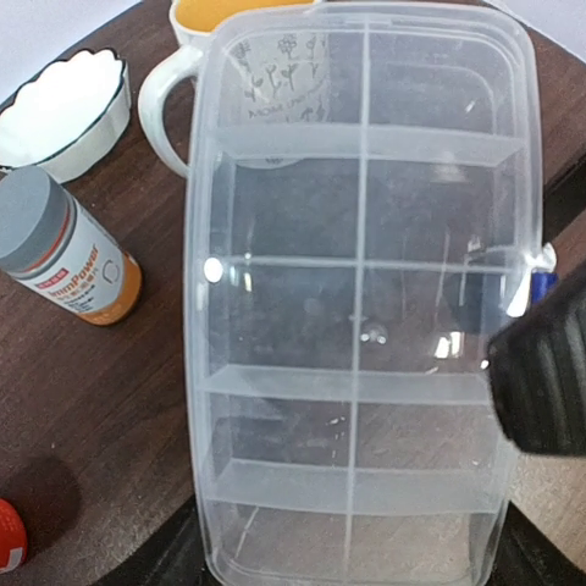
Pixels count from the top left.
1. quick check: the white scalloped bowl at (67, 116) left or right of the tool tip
Left.
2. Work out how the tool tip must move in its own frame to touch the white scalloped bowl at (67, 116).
25.2 cm to the left / 12.3 cm up / 26.6 cm forward.
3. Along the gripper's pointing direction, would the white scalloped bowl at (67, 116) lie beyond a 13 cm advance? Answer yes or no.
Yes.
